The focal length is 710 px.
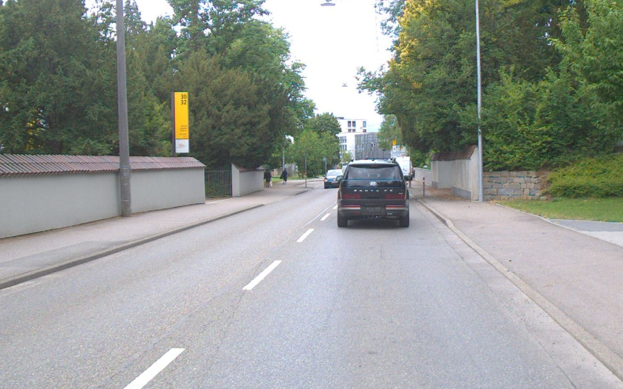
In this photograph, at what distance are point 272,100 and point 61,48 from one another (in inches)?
864

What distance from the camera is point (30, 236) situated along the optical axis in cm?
1756

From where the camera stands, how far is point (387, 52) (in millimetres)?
37076

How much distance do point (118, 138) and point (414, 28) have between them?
12892mm

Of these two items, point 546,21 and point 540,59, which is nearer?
point 546,21

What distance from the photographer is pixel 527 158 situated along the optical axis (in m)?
27.2

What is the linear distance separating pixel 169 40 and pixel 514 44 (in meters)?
27.0

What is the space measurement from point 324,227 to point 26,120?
1093 cm

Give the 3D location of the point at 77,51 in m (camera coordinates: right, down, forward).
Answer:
(-8.23, -4.79, 25.27)

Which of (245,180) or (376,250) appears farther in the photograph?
(245,180)

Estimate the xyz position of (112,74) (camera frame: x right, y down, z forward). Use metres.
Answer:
(-7.03, -4.06, 25.39)

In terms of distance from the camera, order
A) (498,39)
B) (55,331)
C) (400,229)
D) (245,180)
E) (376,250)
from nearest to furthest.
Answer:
(55,331) < (376,250) < (400,229) < (498,39) < (245,180)

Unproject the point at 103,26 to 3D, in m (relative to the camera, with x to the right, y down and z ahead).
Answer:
(-7.53, -5.81, 25.94)

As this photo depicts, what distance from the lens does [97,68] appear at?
24385mm

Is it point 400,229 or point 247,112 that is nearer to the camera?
point 400,229

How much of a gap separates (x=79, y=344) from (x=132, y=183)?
1874 centimetres

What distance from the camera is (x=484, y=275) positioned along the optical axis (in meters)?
10.3

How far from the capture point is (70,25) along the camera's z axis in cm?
2399

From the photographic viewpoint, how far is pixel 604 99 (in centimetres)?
1752

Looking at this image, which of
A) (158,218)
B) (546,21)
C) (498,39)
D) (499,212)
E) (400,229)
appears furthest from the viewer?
(546,21)

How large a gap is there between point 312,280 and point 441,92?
21.0 m

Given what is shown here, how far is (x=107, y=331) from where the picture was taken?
23.1 feet

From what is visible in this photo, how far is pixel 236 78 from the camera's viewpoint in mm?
45087
